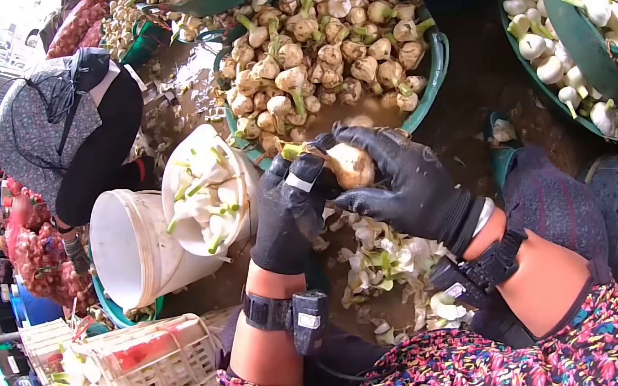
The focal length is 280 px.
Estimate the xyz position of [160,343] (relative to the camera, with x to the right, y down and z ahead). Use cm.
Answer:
(-28.6, 27.8, 41.7)

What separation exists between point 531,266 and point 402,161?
15.1 cm

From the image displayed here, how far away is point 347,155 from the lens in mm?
263

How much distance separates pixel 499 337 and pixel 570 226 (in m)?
0.173

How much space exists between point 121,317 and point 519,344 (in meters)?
1.225

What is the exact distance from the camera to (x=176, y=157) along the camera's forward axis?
0.653m

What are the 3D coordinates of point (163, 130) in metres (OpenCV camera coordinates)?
(-0.623, -0.253, 1.053)

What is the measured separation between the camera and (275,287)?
0.280 meters

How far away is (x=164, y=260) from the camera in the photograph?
602mm

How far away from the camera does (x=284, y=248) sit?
27.6 cm

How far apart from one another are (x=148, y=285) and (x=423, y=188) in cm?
62.2

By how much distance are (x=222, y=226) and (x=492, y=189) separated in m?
0.658

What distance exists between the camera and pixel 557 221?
0.206 meters

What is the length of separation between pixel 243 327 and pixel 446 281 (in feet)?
0.729

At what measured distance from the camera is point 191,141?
0.645 metres

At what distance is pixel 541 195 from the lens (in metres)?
0.244

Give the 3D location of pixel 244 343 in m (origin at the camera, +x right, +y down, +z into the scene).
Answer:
(-0.075, 0.165, 0.273)

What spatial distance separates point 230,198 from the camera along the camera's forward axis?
593mm
